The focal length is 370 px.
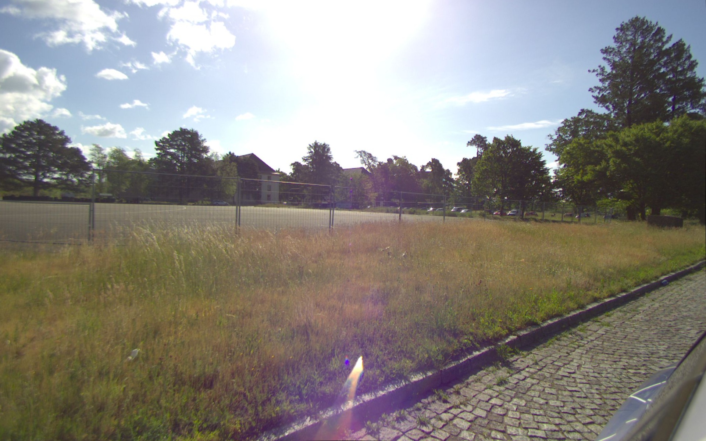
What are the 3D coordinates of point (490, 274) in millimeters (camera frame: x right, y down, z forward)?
(2477, 969, 6346)

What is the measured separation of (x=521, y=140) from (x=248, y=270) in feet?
177

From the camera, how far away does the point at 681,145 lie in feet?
113

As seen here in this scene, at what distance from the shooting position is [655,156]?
36.3 m

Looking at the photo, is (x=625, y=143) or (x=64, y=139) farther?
(x=64, y=139)

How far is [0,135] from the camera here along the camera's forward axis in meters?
73.5

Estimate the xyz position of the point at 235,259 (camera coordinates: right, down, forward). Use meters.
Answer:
(-1.92, 0.70, 6.22)

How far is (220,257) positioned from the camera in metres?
5.58

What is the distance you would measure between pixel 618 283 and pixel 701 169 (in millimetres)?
37896

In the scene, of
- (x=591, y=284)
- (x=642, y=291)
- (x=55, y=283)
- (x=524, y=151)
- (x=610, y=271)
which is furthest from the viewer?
(x=524, y=151)

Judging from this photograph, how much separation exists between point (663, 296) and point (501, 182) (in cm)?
5032

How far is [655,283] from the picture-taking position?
802 centimetres

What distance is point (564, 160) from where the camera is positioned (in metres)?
45.8

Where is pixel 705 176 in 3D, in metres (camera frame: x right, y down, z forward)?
(32.38, -3.47, 33.04)

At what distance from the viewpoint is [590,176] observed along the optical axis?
130 ft

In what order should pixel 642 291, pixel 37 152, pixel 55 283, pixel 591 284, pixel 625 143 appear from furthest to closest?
1. pixel 37 152
2. pixel 625 143
3. pixel 642 291
4. pixel 591 284
5. pixel 55 283

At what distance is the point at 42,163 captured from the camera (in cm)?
7330

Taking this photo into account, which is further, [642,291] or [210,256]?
[642,291]

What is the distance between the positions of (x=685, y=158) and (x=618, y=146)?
5.47m

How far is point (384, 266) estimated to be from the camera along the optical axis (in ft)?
20.7

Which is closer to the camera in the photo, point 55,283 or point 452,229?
point 55,283

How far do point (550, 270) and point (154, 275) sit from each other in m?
6.98

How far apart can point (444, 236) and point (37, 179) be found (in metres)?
98.3
